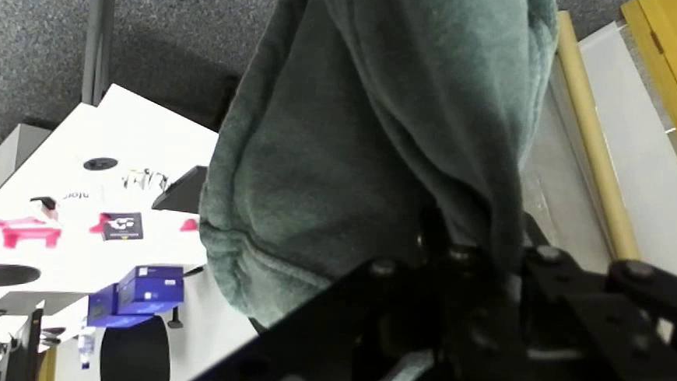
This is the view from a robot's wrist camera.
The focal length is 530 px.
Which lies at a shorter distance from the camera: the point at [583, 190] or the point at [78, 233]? The point at [78, 233]
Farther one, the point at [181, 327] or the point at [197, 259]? The point at [181, 327]
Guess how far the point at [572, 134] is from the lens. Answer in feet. 7.0 feet
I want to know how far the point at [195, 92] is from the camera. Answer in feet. 7.3 feet
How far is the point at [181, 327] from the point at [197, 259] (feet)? 7.2 feet
